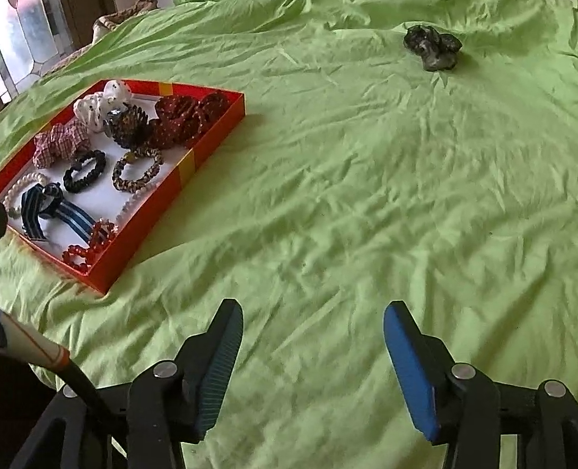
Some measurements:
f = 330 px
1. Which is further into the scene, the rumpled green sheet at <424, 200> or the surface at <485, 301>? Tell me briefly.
I think the rumpled green sheet at <424, 200>.
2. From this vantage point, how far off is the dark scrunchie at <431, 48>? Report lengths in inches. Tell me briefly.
About 16.1in from the camera.
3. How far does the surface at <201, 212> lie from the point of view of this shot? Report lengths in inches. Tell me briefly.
It's roughly 10.8in from the lens.
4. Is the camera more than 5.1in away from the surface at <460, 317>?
yes
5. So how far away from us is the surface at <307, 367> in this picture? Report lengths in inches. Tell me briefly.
That's 7.5in.
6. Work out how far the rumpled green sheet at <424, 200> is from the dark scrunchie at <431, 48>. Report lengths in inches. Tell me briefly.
It comes to 12.1in.
